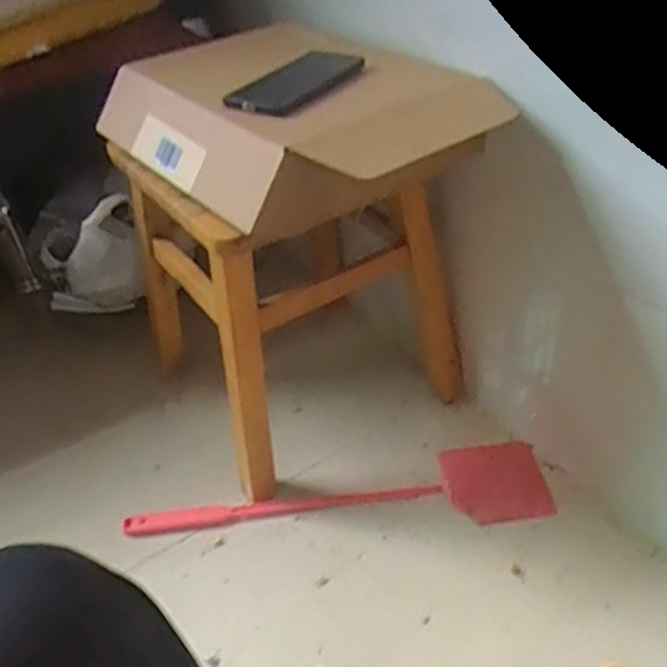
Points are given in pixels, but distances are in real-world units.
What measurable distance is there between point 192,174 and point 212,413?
15.57 inches

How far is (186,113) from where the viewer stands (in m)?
0.746

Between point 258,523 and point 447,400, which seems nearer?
point 258,523

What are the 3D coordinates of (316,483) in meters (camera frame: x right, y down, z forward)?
(-0.022, 0.198, 0.926)

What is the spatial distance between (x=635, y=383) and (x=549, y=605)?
0.301 metres

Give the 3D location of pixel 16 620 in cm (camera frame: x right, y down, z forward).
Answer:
(-13.7, 12.4, 30.2)

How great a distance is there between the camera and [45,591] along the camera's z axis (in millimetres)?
313

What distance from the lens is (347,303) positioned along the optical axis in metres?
1.236

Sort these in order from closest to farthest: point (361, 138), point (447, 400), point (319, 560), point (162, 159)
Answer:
point (361, 138), point (162, 159), point (319, 560), point (447, 400)

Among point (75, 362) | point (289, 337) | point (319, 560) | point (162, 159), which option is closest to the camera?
point (162, 159)

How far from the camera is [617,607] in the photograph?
0.746m

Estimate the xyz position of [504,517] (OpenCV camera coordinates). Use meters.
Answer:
(0.210, 0.225, 0.859)

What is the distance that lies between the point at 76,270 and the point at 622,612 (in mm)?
858

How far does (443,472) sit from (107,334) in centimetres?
68.9

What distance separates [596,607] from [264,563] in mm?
375

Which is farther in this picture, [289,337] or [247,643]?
[289,337]

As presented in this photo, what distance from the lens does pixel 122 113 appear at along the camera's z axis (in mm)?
862

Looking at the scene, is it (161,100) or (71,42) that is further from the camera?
(71,42)

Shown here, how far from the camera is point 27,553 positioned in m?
0.320

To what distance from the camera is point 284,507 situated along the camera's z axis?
89.8cm

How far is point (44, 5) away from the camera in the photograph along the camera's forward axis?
3.255 ft

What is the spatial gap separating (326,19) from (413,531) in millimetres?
714

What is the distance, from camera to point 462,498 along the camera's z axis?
88.0cm
